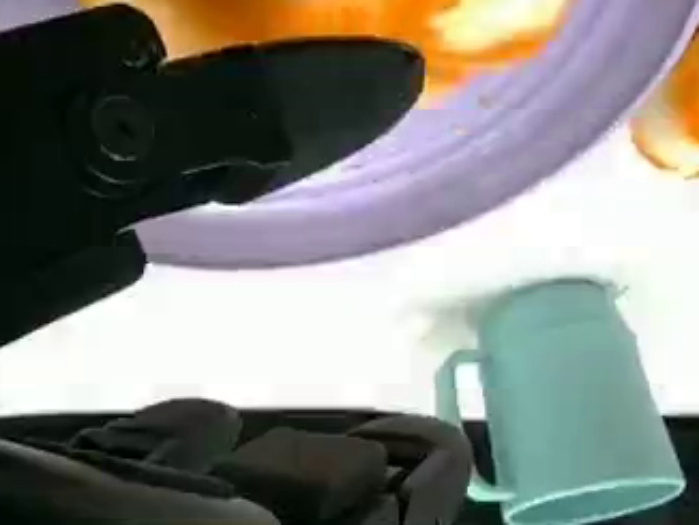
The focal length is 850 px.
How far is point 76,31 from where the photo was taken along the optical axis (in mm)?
80

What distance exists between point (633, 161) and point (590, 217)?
37mm

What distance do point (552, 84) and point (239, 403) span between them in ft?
0.92

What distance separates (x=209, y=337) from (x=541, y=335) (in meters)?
0.15

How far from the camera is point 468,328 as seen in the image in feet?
1.36

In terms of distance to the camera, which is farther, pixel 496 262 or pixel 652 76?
pixel 496 262

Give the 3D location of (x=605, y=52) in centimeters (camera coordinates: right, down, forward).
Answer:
(6.7, -5.5, 23.0)

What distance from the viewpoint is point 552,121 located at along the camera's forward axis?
0.820ft

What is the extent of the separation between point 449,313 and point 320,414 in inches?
5.45

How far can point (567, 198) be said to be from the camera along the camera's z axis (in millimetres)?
322

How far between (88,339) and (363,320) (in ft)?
0.41

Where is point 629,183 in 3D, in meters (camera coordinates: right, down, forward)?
(0.103, -0.029, 0.319)

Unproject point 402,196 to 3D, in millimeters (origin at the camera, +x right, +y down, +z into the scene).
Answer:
(17, -21, 276)

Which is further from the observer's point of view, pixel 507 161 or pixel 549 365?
pixel 549 365

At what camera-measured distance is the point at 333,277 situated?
0.35 meters

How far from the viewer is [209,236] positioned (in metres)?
0.27

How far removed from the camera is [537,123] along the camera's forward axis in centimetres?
25.3

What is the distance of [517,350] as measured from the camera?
1.228ft

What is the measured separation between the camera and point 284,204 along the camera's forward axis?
0.911ft

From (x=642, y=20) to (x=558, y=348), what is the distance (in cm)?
18.2

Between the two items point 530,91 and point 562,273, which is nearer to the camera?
point 530,91
